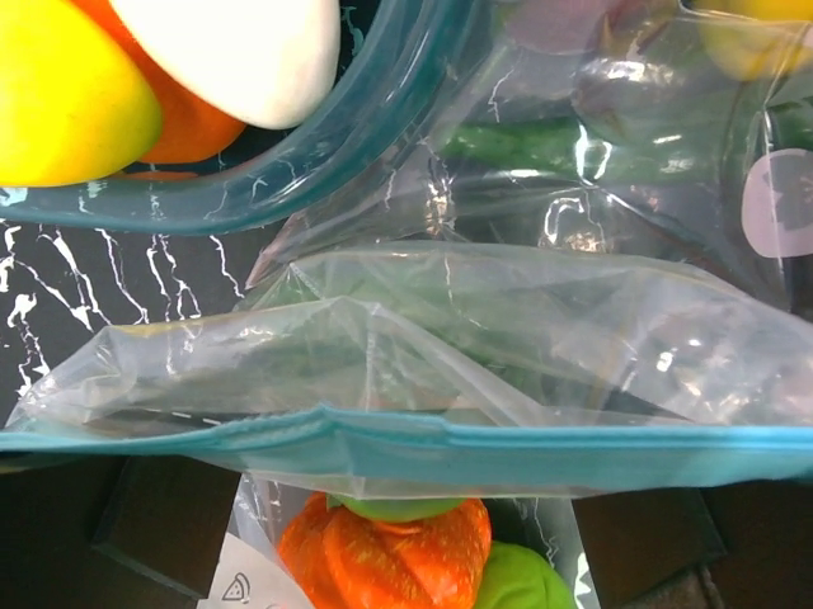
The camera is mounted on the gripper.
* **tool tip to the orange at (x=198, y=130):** 10 cm
